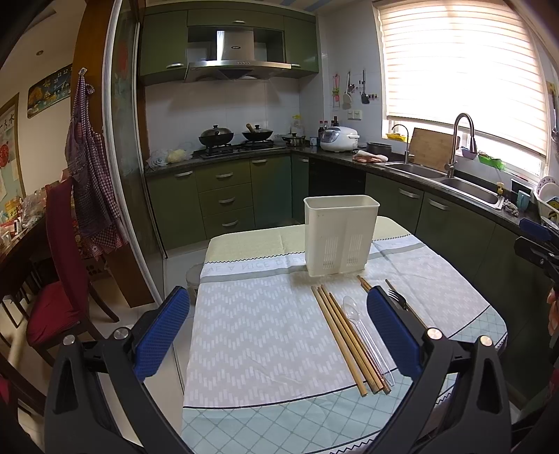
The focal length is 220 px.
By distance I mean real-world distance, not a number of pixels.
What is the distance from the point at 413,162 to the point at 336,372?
60.07 inches

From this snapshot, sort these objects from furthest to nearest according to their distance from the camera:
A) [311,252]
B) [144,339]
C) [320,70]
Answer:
[320,70] → [311,252] → [144,339]

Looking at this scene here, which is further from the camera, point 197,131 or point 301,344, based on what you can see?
point 197,131

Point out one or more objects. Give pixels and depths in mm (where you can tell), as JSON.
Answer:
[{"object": "white two-compartment utensil holder", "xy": [341, 236], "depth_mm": 402}, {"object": "patterned cloth", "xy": [259, 325], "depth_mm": 341}, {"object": "clear plastic spoon", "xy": [363, 332]}, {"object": "red chair", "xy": [59, 279]}]

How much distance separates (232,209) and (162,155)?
803mm

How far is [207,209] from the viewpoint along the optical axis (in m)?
1.76

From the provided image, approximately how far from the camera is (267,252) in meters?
0.54

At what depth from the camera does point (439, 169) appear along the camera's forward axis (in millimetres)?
1107

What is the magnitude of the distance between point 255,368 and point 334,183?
138.8 cm

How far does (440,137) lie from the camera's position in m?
1.08

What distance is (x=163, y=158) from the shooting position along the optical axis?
1600 mm

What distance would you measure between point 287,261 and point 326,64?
2.24m

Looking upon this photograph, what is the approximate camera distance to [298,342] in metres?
0.31

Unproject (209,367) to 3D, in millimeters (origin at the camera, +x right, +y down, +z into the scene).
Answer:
(-102, 207, 262)

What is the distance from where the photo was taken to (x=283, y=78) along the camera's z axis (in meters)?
2.06

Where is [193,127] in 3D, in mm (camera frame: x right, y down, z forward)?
(-841, -1017, 1864)

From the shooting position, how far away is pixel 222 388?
23.1 centimetres

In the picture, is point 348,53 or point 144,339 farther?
point 348,53
